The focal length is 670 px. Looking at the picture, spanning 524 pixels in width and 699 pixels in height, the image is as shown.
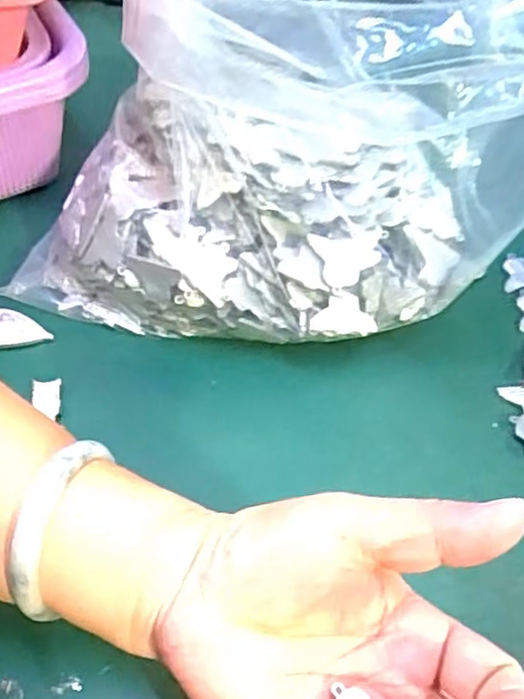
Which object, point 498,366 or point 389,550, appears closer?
point 389,550

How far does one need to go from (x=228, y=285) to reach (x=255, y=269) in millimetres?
17

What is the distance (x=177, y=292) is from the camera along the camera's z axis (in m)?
0.348

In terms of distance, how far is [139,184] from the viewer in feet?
1.218

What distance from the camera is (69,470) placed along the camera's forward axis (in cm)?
22.6

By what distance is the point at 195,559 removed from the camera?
0.703 feet

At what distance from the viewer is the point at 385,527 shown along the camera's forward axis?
8.02 inches

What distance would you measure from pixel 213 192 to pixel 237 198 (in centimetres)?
1.3

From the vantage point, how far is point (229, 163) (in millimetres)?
356

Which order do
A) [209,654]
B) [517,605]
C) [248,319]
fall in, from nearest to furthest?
[209,654]
[517,605]
[248,319]

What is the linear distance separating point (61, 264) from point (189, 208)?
9.5 cm

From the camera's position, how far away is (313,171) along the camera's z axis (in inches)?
13.65

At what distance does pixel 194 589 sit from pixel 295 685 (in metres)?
0.044

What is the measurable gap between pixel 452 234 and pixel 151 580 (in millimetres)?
249

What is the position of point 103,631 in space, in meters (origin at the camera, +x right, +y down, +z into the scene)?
(-0.056, 0.100, 0.225)

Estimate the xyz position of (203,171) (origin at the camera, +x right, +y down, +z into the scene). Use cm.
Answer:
(-3.2, -8.8, 35.3)

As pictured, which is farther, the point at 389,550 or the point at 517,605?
the point at 517,605

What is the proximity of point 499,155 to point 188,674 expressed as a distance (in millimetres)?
259

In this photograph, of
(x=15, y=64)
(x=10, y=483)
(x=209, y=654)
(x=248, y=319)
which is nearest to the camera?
(x=209, y=654)

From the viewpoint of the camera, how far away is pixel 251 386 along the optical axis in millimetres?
368

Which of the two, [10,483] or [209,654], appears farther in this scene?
[10,483]

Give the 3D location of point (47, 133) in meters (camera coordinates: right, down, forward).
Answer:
(-0.131, -0.128, 0.414)

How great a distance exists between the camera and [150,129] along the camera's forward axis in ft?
1.270
